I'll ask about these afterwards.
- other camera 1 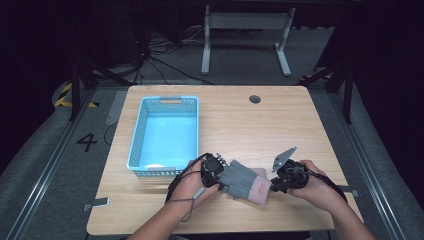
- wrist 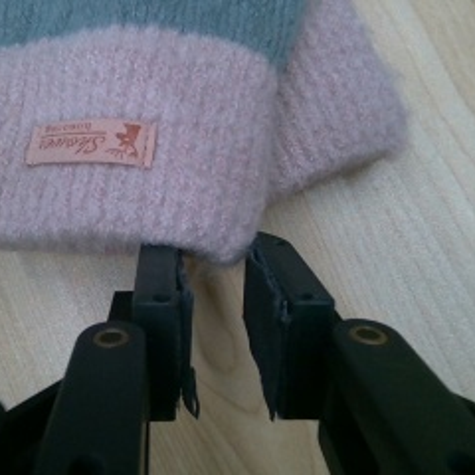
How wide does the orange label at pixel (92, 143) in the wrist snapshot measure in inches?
Approximately 0.4 inches.
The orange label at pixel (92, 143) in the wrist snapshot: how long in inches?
Approximately 1.2 inches.
